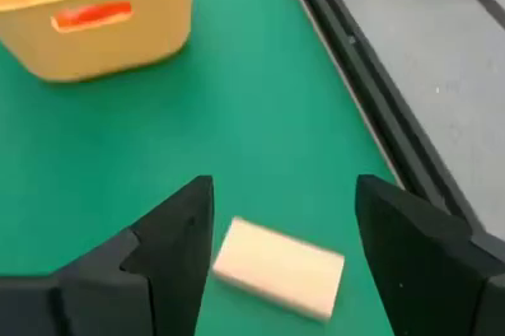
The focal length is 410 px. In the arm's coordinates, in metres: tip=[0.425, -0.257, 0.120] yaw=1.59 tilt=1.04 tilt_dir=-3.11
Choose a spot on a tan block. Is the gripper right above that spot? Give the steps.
Tan block: pixel (277, 269)
Where the gripper would land: (270, 312)
Offset right in the picture: about 0.004 m
Offset up in the picture: about 0.017 m
Picture right, in the arm's axes = (cos(yaw), sin(yaw)) = (cos(1.59), sin(1.59)) = (-0.019, 1.000)
Picture up, in the arm's axes = (-sin(yaw), cos(yaw)) = (-1.000, -0.019)
Move = offset right * picture right + offset up * picture up = 0.004 * (-0.019, 1.000) + 0.017 * (-1.000, -0.019) = (-0.017, 0.004) m
New position = tip + move = (0.425, -0.257) + (-0.017, 0.004) = (0.408, -0.253) m
Length of the move = sqrt((-0.017)^2 + 0.004^2) = 0.017 m
Lined up (within 0.02 m)? 0.017 < 0.02, so yes
